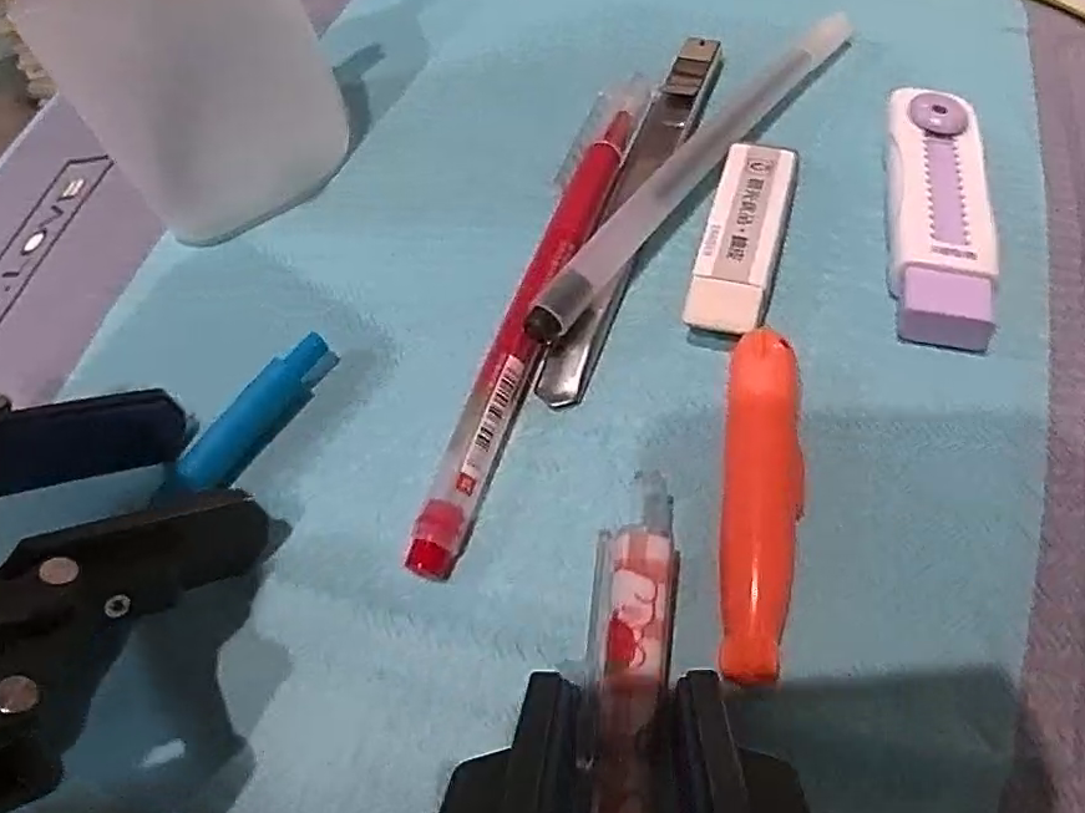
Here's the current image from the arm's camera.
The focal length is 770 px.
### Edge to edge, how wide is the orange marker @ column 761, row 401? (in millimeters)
About 14 mm.

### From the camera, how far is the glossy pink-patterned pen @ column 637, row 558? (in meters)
About 0.132 m.

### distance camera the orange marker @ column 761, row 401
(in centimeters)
About 13.9 cm.

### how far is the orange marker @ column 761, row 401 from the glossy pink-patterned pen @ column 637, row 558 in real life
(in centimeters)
About 3.7 cm.

